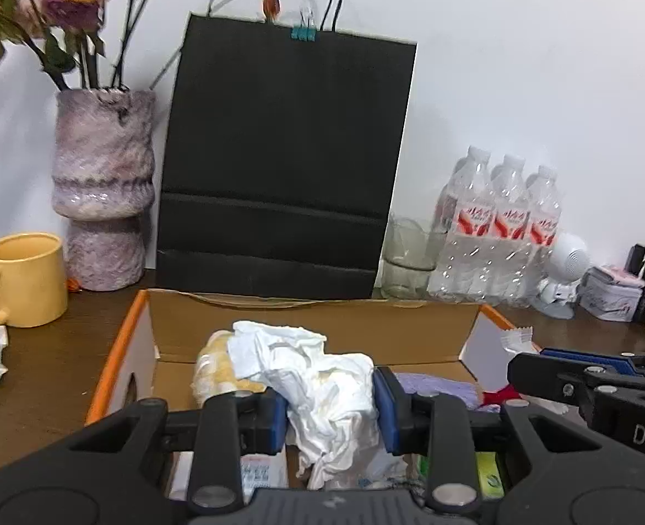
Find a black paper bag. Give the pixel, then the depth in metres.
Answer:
(283,165), 0.429 metres

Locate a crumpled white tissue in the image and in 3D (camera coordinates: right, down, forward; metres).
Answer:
(321,385), at (0.000, 0.039, 0.126)

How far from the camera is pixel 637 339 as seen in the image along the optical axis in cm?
53.6

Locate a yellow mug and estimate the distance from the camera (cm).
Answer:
[24,280], 33.3 cm

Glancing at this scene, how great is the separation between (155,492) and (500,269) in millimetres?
601

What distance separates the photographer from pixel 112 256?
0.446 meters

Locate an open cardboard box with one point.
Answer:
[316,325]

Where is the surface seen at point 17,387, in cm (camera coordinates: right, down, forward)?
(-26.1, 10.3, 26.7)

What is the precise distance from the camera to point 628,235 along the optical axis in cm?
63.8

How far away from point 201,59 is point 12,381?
0.362 meters

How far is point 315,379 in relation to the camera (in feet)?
0.416

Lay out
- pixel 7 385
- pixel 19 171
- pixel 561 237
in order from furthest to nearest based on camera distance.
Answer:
pixel 561 237
pixel 19 171
pixel 7 385

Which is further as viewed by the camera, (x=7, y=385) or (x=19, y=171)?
(x=19, y=171)

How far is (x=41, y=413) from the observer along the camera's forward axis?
250 millimetres

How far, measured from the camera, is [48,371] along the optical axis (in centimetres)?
29.8

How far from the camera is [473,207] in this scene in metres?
0.527

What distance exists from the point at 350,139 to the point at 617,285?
21.00 inches

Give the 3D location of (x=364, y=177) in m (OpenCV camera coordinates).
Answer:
(0.045, -0.092, 0.437)

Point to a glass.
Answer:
[407, 258]

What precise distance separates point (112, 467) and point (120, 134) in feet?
1.370

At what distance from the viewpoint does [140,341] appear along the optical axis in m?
0.288

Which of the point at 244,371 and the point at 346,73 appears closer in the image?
the point at 244,371
